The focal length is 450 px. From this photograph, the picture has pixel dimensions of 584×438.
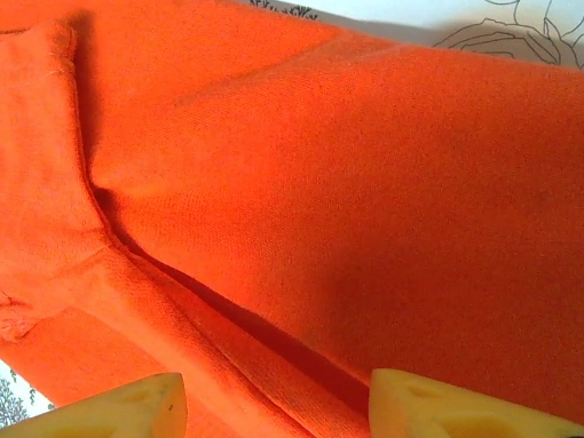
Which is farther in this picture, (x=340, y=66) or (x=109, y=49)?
(x=109, y=49)

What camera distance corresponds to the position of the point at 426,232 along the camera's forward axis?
0.383 ft

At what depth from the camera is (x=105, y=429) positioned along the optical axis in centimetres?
6.9

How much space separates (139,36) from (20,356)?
0.417ft

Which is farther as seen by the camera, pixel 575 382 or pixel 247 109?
pixel 247 109

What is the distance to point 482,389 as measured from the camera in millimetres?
110

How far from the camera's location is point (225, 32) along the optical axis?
0.448 ft

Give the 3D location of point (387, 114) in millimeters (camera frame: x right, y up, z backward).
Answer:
(25, 27, -119)

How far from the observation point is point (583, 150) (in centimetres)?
10.6

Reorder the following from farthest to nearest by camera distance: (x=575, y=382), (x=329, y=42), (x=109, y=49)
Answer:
(x=109, y=49) > (x=329, y=42) > (x=575, y=382)

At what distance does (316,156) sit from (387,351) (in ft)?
0.184

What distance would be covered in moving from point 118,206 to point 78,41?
0.208ft

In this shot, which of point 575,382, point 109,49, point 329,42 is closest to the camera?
point 575,382

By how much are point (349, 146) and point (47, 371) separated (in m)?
0.137

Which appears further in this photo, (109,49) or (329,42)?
(109,49)

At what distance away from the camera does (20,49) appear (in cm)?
15.4

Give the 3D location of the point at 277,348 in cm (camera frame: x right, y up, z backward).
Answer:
(-0.4, -3.8, -13.1)

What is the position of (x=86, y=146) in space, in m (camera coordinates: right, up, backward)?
(-0.070, 0.024, -0.148)

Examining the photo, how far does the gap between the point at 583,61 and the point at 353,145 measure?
0.188 feet

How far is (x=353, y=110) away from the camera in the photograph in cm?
12.1

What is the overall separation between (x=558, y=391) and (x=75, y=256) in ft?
0.452

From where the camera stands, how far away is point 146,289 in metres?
0.136

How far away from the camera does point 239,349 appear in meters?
0.133
